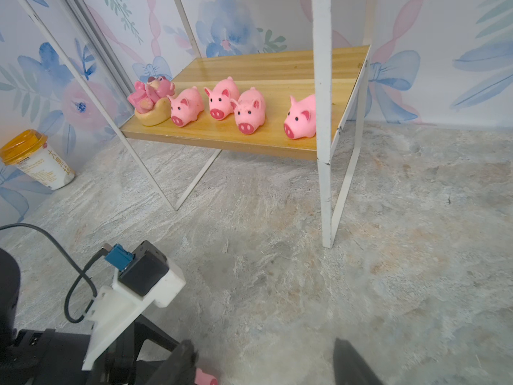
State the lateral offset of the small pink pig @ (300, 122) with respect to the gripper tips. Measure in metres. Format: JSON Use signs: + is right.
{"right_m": 0.027}
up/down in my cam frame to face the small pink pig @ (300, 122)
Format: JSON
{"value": "up"}
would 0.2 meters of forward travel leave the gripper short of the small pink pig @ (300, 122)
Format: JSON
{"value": false}
